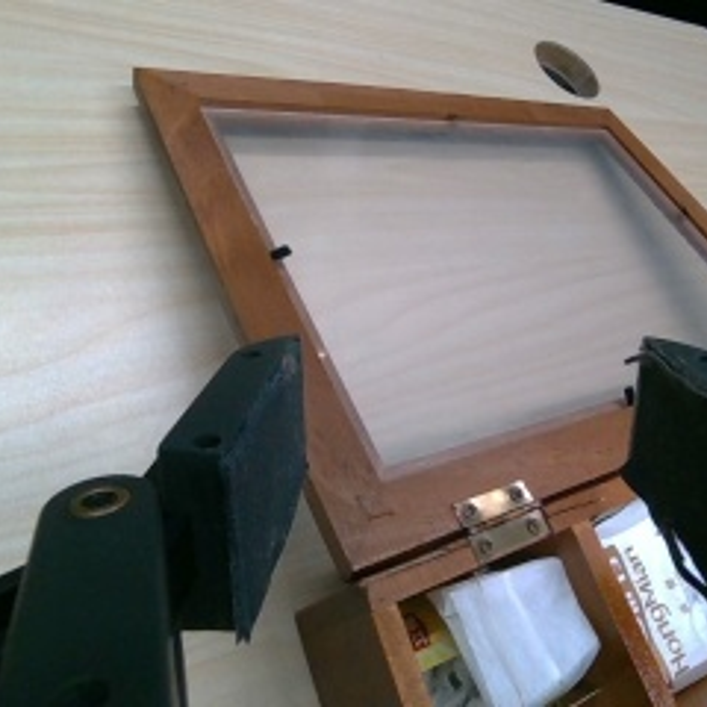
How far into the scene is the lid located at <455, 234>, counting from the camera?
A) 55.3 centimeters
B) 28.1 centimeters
B
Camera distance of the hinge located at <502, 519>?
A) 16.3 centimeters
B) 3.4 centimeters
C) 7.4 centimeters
A
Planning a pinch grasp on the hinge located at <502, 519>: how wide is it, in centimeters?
1.4 centimeters.
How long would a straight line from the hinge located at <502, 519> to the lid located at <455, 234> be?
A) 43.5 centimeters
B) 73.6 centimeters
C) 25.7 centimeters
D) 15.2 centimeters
D
